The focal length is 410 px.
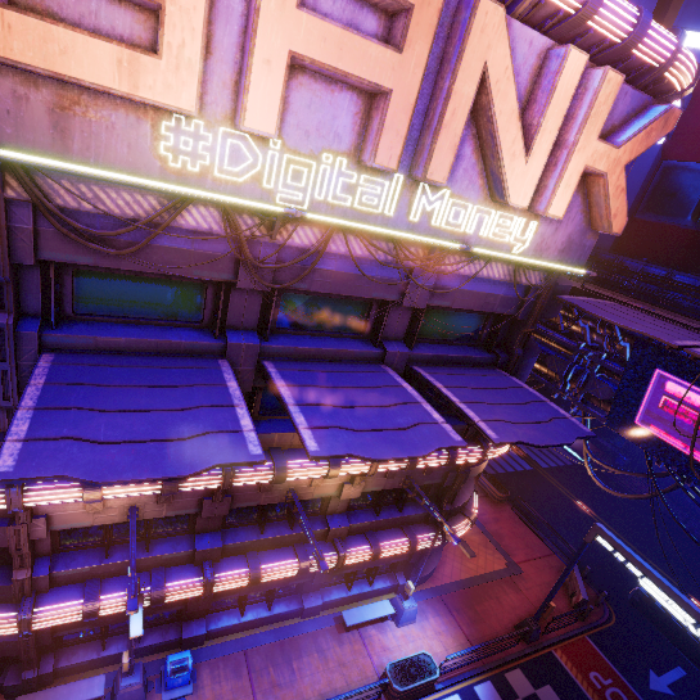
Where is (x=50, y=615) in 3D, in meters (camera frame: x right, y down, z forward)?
(-8.58, 7.59, 11.21)

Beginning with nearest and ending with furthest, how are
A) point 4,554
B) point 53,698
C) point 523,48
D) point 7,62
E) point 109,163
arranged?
point 7,62
point 109,163
point 523,48
point 4,554
point 53,698

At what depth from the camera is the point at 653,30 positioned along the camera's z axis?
434 inches

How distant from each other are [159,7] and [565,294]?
15.2 meters

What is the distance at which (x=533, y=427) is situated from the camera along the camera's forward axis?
1174 cm

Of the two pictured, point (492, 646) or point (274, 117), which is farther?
point (492, 646)

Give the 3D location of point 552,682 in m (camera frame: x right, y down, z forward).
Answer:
(8.94, 14.79, 18.81)

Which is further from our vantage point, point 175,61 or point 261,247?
point 261,247

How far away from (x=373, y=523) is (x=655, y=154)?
45311mm

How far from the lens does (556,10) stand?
33.0ft

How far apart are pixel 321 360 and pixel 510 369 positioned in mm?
7705

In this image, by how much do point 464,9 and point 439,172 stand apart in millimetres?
2932

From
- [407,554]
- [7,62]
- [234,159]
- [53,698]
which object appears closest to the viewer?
[7,62]

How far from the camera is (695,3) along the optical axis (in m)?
37.5

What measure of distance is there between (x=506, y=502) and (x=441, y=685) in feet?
48.1

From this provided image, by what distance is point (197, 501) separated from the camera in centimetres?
1264

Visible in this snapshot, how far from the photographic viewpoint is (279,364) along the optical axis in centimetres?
1114

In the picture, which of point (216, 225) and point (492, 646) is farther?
point (492, 646)

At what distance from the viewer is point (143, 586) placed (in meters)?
12.6

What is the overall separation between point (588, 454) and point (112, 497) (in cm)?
1984

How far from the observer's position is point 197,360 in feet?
33.3

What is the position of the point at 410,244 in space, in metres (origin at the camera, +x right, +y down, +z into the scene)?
(1.61, -2.90, 11.42)

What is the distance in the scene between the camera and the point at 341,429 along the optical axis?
900 centimetres
